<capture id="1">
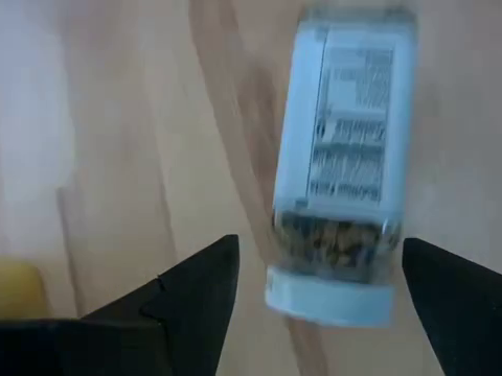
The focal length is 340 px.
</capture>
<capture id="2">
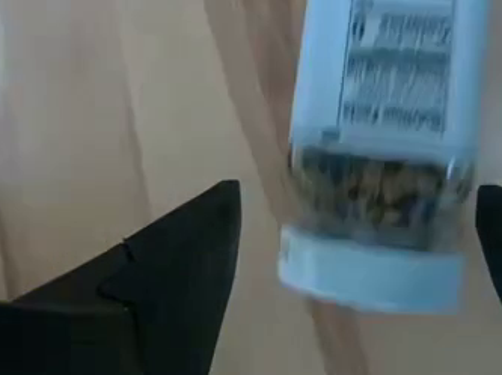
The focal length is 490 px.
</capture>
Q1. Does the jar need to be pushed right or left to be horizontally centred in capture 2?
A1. Left.

